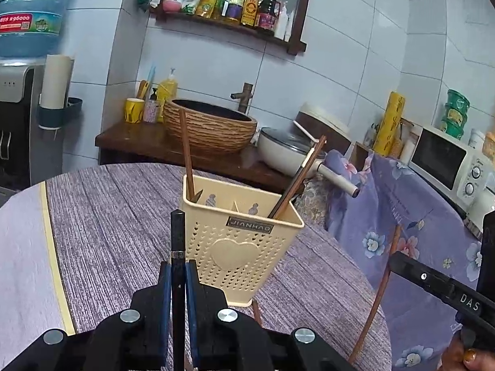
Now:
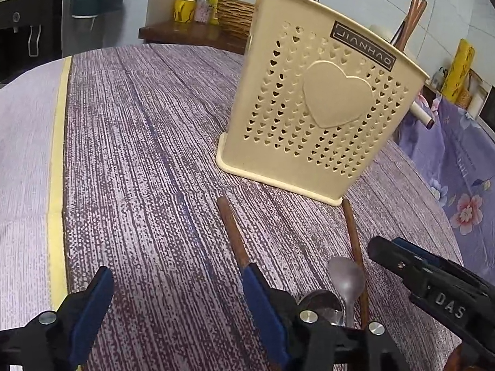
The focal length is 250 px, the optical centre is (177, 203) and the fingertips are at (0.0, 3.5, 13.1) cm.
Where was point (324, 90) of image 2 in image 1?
[224, 253]
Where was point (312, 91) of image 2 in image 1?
[216, 255]
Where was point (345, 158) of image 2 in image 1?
[246, 281]
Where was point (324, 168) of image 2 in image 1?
[232, 289]
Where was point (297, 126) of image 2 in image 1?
[210, 271]
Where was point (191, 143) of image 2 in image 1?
[145, 278]
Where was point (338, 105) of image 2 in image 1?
[234, 258]
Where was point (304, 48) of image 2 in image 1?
[209, 234]
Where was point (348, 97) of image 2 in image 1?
[240, 254]
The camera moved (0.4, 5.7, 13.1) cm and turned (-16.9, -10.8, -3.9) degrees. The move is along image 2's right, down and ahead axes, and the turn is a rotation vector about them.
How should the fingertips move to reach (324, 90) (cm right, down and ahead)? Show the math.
Match in image 1: (224, 253)
Lens distortion: too large to triangulate
Estimated depth ≈ 13.3 cm
Right of the camera ≈ 9.8 cm
Down from the camera ≈ -7.6 cm
From the fingertips = (right, down, depth) - fingertips = (9.8, -7.6, 13.3) - (0.0, 3.5, 13.1) = (9.8, -11.1, 0.2) cm
Between the fingers? no
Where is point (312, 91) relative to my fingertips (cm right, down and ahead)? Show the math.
Match in image 1: (216, 255)
Lens distortion: too large to triangulate
Estimated depth ≈ 13.7 cm
Right of the camera ≈ 9.0 cm
Down from the camera ≈ -7.6 cm
From the fingertips = (right, down, depth) - fingertips = (9.0, -7.6, 13.7) - (0.0, 3.5, 13.1) = (9.0, -11.1, 0.6) cm
Between the fingers? no
